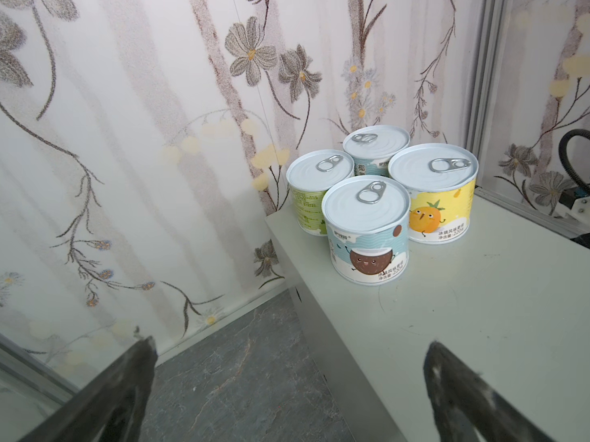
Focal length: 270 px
the teal can @ column 372, row 144 offset from gripper (L/R):
10.2 centimeters to the right
the yellow orange-printed can @ column 436, row 169 left or right of hand:
right
fingertip-to-green can @ column 321, row 169 distance:
22.2 centimeters
the teal can @ column 372, row 144 forward separation from the fingertips along the gripper's axis:
24.5 centimeters
